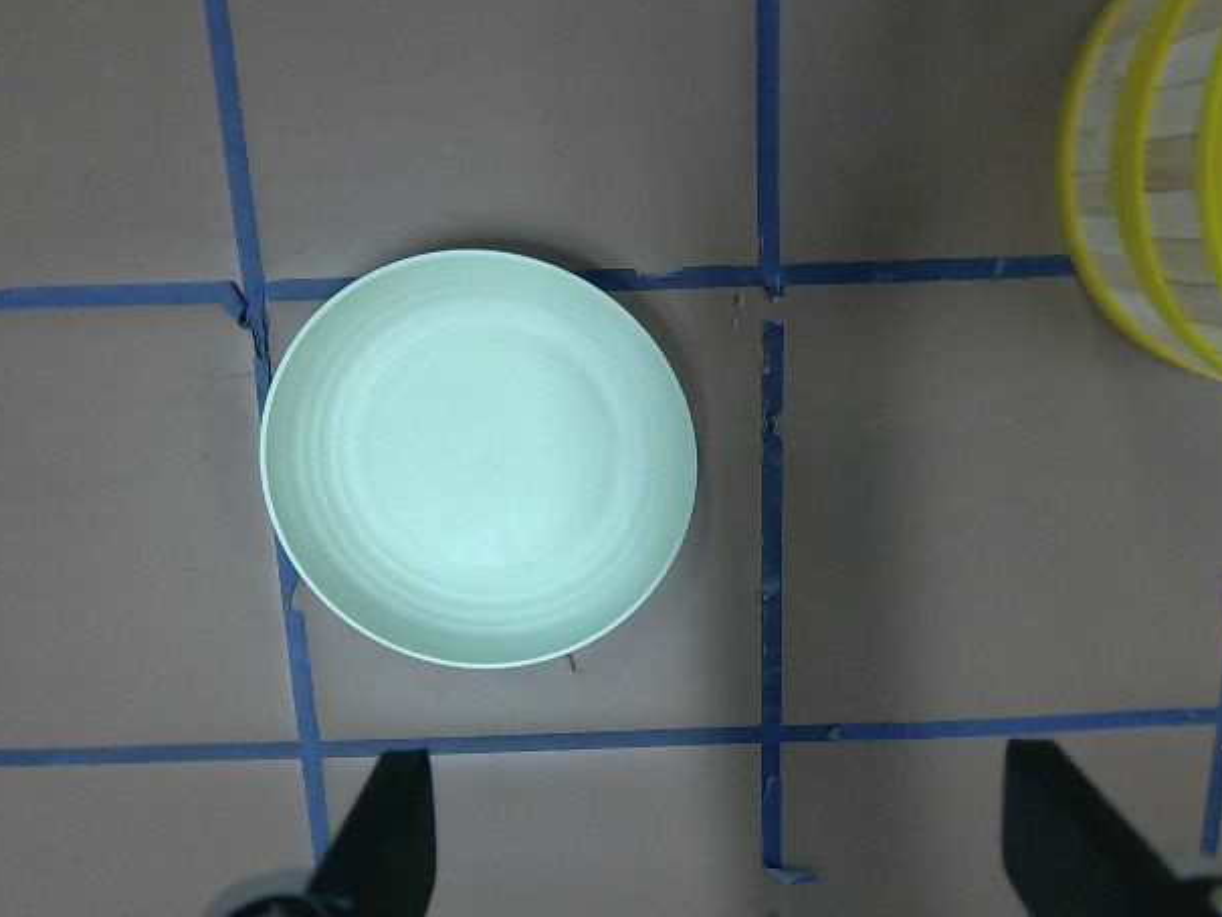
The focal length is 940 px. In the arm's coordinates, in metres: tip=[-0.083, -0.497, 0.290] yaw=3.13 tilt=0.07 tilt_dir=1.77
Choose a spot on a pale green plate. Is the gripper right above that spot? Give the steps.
Pale green plate: pixel (479, 447)
Where the gripper would land: (660, 446)
Error right in the image ≈ -0.086 m
Error up in the image ≈ 0.000 m
Image right, in the arm's axes = (cos(yaw), sin(yaw)) = (cos(3.13), sin(3.13)) = (-1.000, 0.012)
Image up, in the arm's axes = (-sin(yaw), cos(yaw)) = (-0.012, -1.000)
Move = error right × image right + error up × image up = -0.086 × (-1.000, 0.012) + 0.000 × (-0.012, -1.000) = (0.086, -0.001) m
New position = tip + move = (-0.083, -0.497) + (0.086, -0.001) = (0.003, -0.498) m
Distance to move = √(0.086² + (-0.001)²) = 0.086 m
Lined up (within 0.02 m)? 0.086 ≥ 0.02, so no
